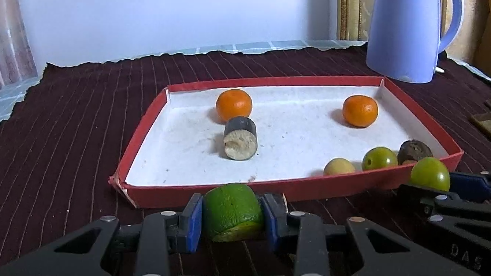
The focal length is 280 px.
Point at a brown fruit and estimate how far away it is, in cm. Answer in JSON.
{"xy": [414, 150], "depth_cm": 22.4}
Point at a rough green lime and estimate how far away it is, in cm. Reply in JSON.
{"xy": [233, 211], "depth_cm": 13.0}
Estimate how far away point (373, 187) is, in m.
0.21
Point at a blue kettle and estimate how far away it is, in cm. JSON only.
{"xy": [407, 19], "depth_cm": 38.8}
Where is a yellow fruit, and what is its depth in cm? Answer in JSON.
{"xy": [339, 166], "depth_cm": 21.6}
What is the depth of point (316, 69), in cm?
48.0
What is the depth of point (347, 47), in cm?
63.9
